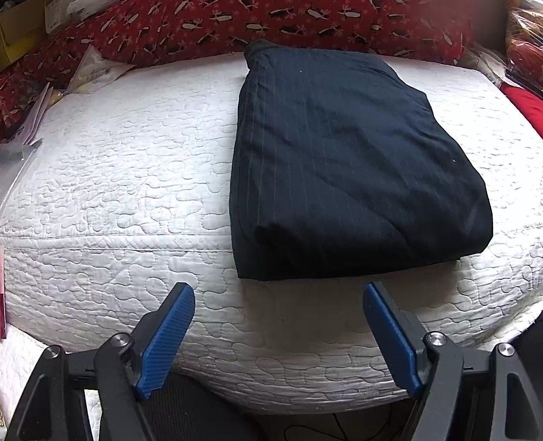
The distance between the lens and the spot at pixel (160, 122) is 34 cm.
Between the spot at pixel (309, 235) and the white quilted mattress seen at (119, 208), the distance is 21 cm.
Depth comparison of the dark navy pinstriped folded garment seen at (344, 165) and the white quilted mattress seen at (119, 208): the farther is the white quilted mattress.
